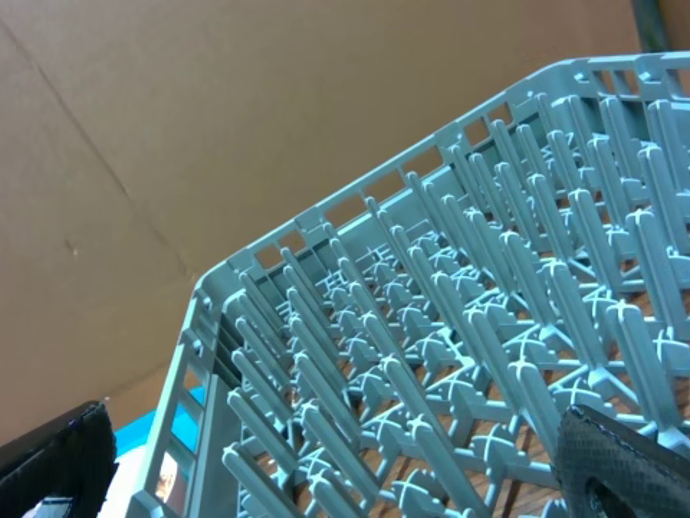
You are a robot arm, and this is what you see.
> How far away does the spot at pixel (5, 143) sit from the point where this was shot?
About 52.8 centimeters
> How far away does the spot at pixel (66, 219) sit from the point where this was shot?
About 57.3 centimeters
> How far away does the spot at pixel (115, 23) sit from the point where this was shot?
About 50.2 centimeters
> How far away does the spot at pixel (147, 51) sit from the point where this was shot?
About 51.8 centimeters
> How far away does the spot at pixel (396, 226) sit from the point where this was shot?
About 54.2 centimeters
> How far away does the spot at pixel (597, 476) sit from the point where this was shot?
About 8.3 centimeters
